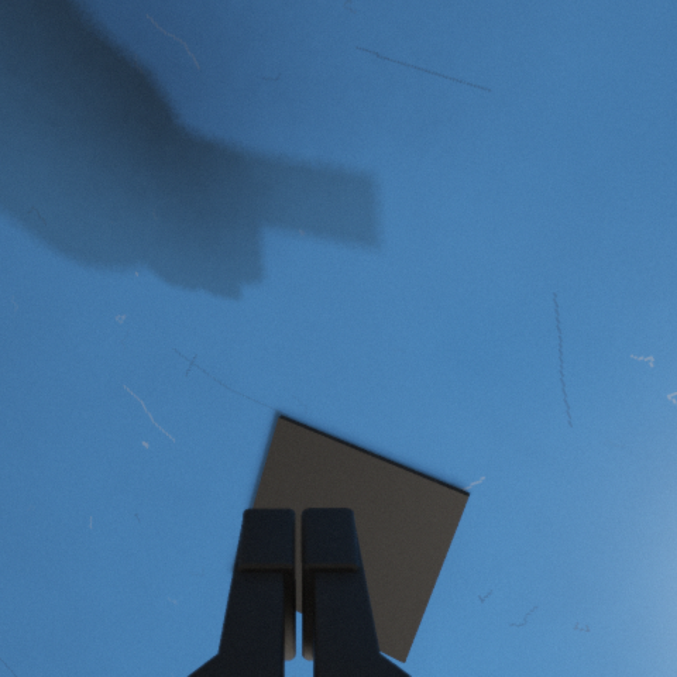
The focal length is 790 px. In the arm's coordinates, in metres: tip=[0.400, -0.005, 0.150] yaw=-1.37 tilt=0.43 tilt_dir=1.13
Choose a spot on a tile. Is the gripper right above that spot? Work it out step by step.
Tile: at (387, 518)
Spot straight below the gripper: (400, 417)
Offset right in the picture ≈ -0.003 m
Offset up in the picture ≈ -0.031 m
Picture right, in the arm's axes = (cos(yaw), sin(yaw)) = (cos(-1.37), sin(-1.37)) = (0.199, -0.980)
Picture up, in the arm's axes = (-sin(yaw), cos(yaw)) = (0.980, 0.199)
Move = offset right · picture right + offset up · picture up = -0.003 · (0.199, -0.980) + (-0.031) · (0.980, 0.199) = (-0.031, -0.003) m
New position = tip + move = (0.400, -0.005) + (-0.031, -0.003) = (0.369, -0.008) m
Length of the move = √((-0.031)² + (-0.003)²) = 0.031 m
Lined up (within 0.02 m)? 0.031 ≥ 0.02, so no
